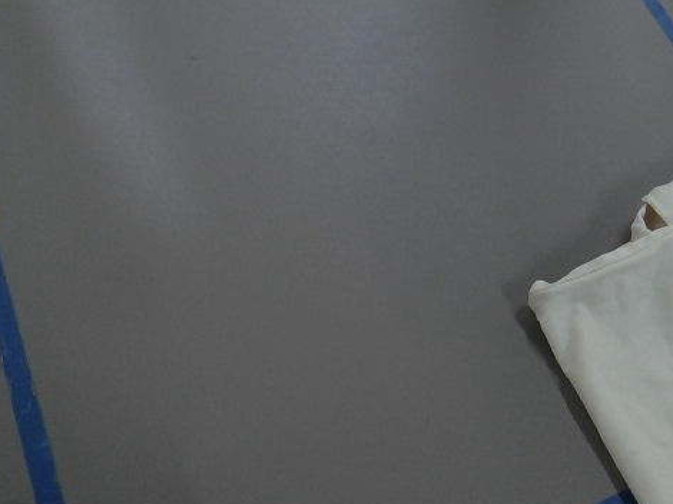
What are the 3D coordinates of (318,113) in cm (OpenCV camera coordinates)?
(-0.9, -7.2, 35.2)

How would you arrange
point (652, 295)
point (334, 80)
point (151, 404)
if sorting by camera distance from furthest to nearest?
point (334, 80) → point (652, 295) → point (151, 404)

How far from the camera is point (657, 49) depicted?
1.296 feet

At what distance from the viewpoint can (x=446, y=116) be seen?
0.36 m

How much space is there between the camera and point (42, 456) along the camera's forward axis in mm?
272

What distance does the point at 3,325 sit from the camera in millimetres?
292

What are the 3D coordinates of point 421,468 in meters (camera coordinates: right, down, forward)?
(0.037, 0.094, 0.284)

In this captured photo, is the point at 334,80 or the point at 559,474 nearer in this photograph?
the point at 559,474

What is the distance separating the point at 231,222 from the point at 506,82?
0.17m

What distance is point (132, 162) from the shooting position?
1.083ft

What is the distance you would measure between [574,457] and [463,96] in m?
0.20

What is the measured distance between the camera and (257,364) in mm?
296

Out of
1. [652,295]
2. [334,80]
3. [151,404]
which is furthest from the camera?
[334,80]

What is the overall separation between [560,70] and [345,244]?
0.552ft

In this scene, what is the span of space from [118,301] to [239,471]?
0.308 feet

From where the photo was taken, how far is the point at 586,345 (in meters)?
0.31

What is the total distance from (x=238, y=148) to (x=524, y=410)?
0.616 feet

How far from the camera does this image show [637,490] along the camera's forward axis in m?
0.29

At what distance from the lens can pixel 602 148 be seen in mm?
361

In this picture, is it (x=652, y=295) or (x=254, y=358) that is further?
(x=652, y=295)

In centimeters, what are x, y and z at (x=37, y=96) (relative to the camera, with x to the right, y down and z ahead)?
(-14.9, -7.7, 34.0)

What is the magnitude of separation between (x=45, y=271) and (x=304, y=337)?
12.0 centimetres
